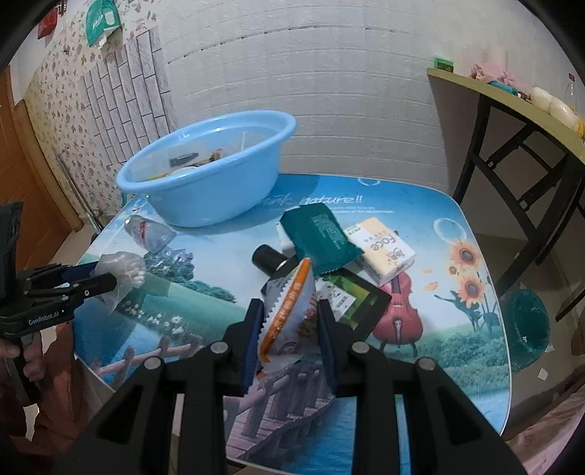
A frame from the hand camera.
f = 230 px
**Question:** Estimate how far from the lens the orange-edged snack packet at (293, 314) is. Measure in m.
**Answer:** About 0.101 m.

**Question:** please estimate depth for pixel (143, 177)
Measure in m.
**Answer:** About 0.230 m.

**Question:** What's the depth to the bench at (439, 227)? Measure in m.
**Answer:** About 0.234 m.

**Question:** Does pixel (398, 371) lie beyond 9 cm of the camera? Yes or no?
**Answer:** No.

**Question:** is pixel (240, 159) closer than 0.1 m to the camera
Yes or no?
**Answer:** No.

